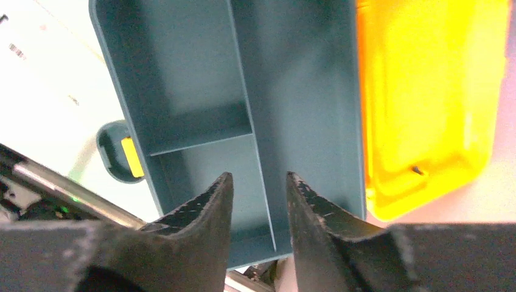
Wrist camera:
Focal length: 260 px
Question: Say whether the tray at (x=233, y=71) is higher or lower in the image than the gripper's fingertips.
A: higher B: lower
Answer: A

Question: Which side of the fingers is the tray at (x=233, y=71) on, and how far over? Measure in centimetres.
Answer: 1.8 cm left.

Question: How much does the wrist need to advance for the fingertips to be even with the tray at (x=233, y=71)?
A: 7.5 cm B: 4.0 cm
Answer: A

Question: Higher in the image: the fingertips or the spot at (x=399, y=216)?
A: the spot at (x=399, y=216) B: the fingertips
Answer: B

